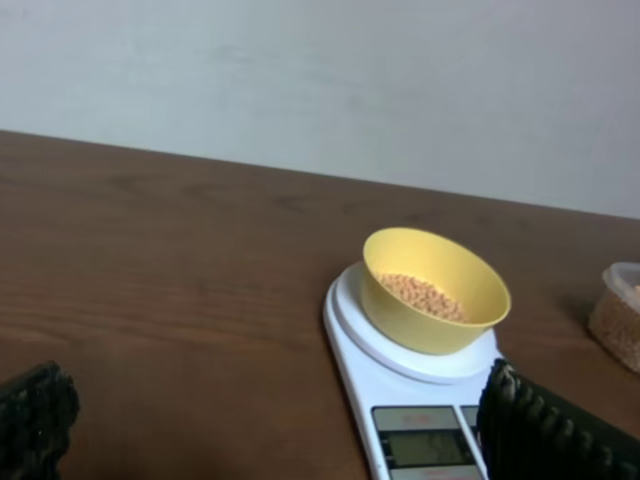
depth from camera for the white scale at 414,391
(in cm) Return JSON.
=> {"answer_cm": 31.4}
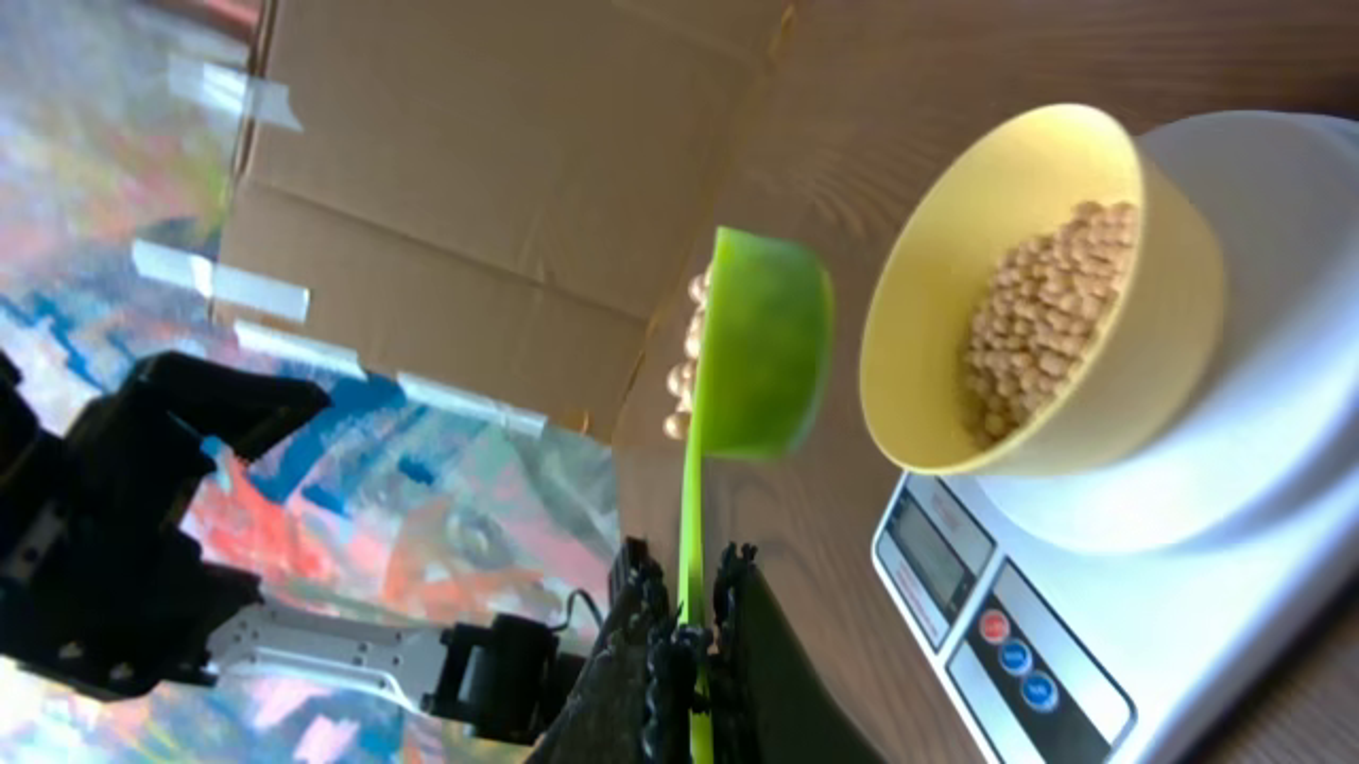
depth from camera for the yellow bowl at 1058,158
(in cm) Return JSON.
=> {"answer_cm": 22.1}
